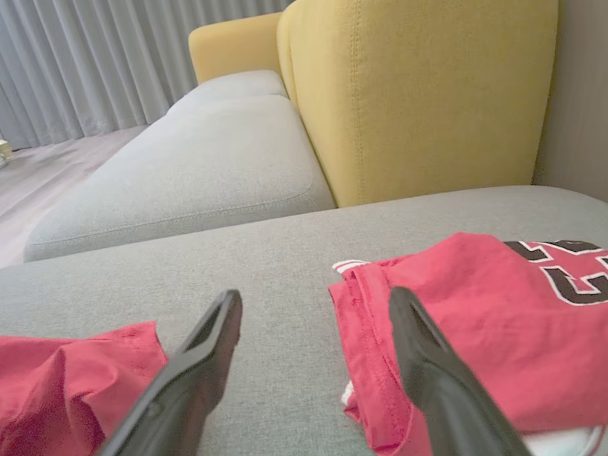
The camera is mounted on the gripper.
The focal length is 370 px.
[request] Which one is more in the foreground, point (132, 122) or the garment at (19, 390)?
[reply] The garment at (19, 390)
[request] Tell me the distance from the viewpoint to point (64, 43). (Unit: cm)
[reply] About 341.3 cm
[request] Measure the garment at (19, 390) to point (499, 357), straight line. (Unit: cm)
[reply] About 25.3 cm
[request] Depth of point (499, 357) from the viewer? (Unit: cm)
[reply] About 17.7 cm
[request] At what distance from the camera does point (407, 201) appear? (Unit: cm)
[reply] About 46.0 cm
[request] distance from point (520, 122) to point (407, 201)? (Unit: cm)
[reply] About 24.0 cm
[request] Work out how far point (64, 43) is from point (320, 291). (Unit: cm)
[reply] About 414.3 cm
